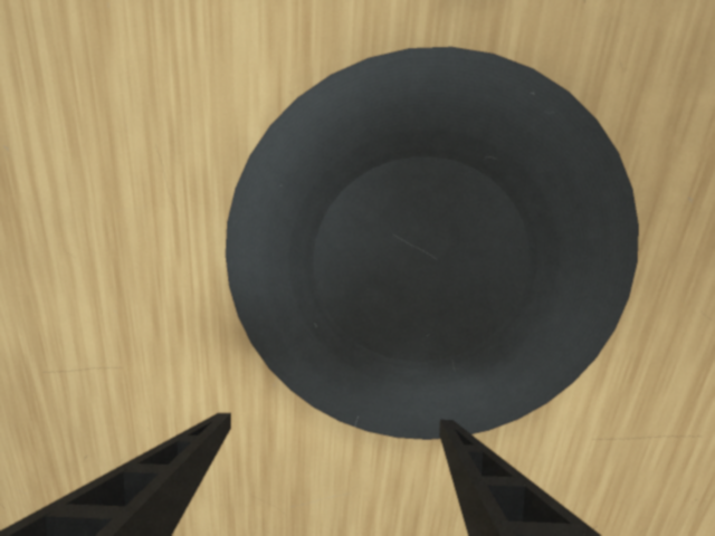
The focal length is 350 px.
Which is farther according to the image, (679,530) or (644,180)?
(679,530)

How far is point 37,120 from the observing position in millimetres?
162

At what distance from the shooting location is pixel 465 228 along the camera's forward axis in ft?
0.51

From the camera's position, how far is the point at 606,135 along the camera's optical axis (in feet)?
0.42

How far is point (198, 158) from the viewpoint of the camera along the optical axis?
160 millimetres

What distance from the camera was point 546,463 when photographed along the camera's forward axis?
190 millimetres

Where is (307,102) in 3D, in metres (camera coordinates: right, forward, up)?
(-0.019, 0.135, 0.064)

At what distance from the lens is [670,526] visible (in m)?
0.19

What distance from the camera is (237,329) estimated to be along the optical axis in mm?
184

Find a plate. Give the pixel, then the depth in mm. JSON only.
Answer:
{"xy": [431, 242], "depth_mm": 157}

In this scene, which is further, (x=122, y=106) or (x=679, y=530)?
(x=679, y=530)

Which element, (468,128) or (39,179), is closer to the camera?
(468,128)

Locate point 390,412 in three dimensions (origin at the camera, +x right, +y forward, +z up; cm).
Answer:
(1.6, 17.5, -7.2)

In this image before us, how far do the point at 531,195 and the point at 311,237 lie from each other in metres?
0.10

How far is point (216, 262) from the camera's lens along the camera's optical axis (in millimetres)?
174

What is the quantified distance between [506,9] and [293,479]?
25.5 centimetres

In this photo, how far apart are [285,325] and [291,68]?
0.368ft
